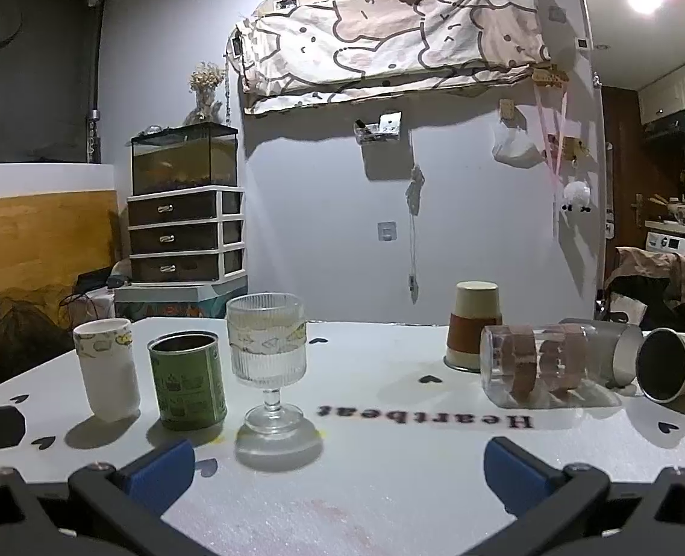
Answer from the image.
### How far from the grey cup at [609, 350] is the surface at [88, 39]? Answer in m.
1.96

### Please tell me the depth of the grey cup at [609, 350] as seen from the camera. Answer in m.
0.43

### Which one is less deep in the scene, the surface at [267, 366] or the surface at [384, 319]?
surface at [267, 366]

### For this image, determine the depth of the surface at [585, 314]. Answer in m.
1.23

